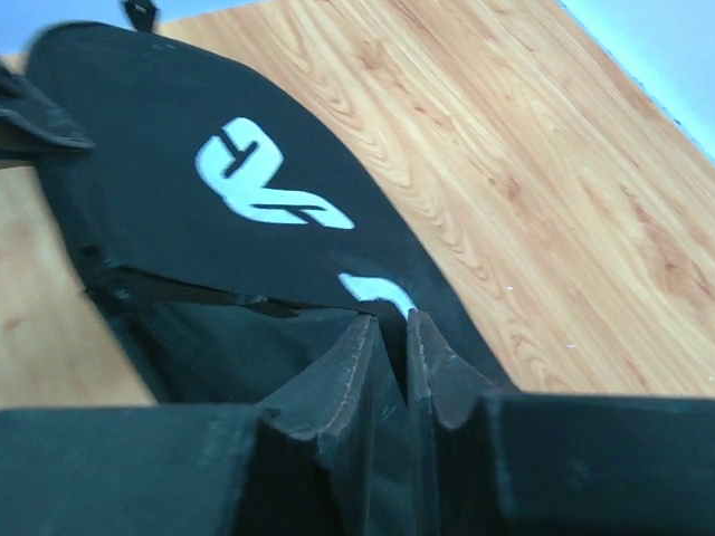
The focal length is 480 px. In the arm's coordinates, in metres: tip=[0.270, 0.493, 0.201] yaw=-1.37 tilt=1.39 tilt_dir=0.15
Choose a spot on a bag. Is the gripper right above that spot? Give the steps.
Bag: pixel (237, 235)
Spot straight below the gripper: (319, 427)
Offset right in the picture ≈ -0.059 m
Offset up in the picture ≈ 0.087 m
Picture right, in the arm's axes = (cos(yaw), sin(yaw)) = (cos(-1.37), sin(-1.37)) = (0.199, -0.980)
Picture up, in the arm's axes = (-sin(yaw), cos(yaw)) = (0.980, 0.199)
Move = offset right × picture right + offset up × picture up = -0.059 × (0.199, -0.980) + 0.087 × (0.980, 0.199) = (0.074, 0.075) m
New position = tip + move = (0.270, 0.493) + (0.074, 0.075) = (0.344, 0.568) m
Length of the move = √(0.074² + 0.075²) = 0.105 m
Lined up (within 0.02 m)? 0.105 ≥ 0.02, so no
